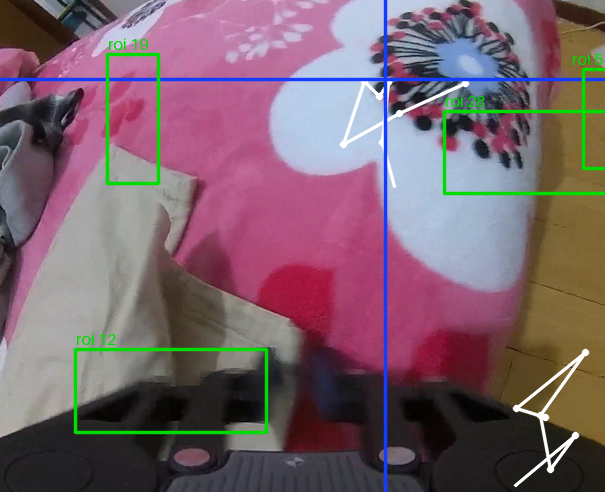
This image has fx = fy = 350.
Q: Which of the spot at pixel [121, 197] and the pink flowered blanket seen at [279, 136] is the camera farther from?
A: spot at pixel [121, 197]
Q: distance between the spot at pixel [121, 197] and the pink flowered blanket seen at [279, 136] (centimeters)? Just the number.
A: 12.2
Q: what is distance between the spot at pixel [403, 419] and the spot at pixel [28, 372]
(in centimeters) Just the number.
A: 31.2
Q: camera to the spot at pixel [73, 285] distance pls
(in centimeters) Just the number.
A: 21.3
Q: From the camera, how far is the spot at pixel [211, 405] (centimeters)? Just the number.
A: 7.1
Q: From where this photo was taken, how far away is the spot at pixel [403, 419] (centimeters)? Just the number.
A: 6.7
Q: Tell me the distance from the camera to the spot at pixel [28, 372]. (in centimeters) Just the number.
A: 21.9
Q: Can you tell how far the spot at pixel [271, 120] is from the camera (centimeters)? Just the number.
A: 18.0
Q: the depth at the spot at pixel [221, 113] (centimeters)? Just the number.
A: 20.3
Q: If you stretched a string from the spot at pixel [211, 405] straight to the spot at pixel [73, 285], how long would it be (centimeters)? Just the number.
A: 20.3
